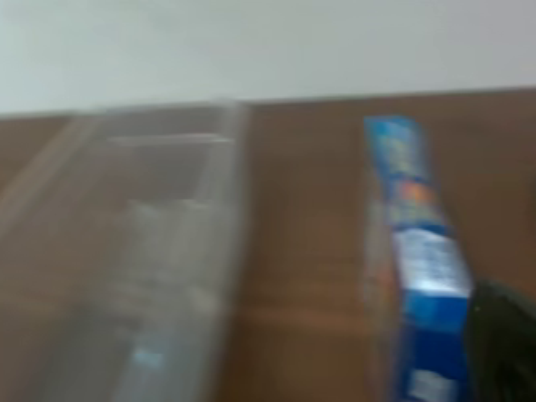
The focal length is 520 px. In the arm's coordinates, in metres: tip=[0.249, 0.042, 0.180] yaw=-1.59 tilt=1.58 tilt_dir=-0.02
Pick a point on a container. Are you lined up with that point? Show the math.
Container: pixel (89, 272)
Where the gripper would land if lowered straight down: below the image
Error right in the image ~ -0.133 m
Error up in the image ~ 0.249 m
Image right, in the arm's axes = (cos(yaw), sin(yaw)) = (cos(-1.59), sin(-1.59)) = (-0.019, -1.000)
Image up, in the arm's axes = (-sin(yaw), cos(yaw)) = (1.000, -0.019)
Move = error right * image right + error up * image up = -0.133 * (-0.019, -1.000) + 0.249 * (1.000, -0.019) = (0.252, 0.128) m
Goal = tip + move = (0.249, 0.042) + (0.252, 0.128) = (0.501, 0.170) m
Length of the move = sqrt(0.252**2 + 0.128**2) = 0.283 m
Lined up (within 0.02 m)? 0.283 >= 0.02, so no
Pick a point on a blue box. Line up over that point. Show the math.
Blue box: pixel (419, 280)
Where the gripper would land if lowered straight down: below the image
Error right in the image ~ 0.067 m
Error up in the image ~ 0.092 m
Image right, in the arm's axes = (cos(yaw), sin(yaw)) = (cos(-1.59), sin(-1.59)) = (-0.019, -1.000)
Image up, in the arm's axes = (-sin(yaw), cos(yaw)) = (1.000, -0.019)
Move = error right * image right + error up * image up = 0.067 * (-0.019, -1.000) + 0.092 * (1.000, -0.019) = (0.091, -0.069) m
Goal = tip + move = (0.249, 0.042) + (0.091, -0.069) = (0.340, -0.027) m
Length of the move = sqrt(0.091**2 + (-0.069)**2) = 0.114 m
Lined up to begin with (within 0.02 m)? 0.114 >= 0.02, so no
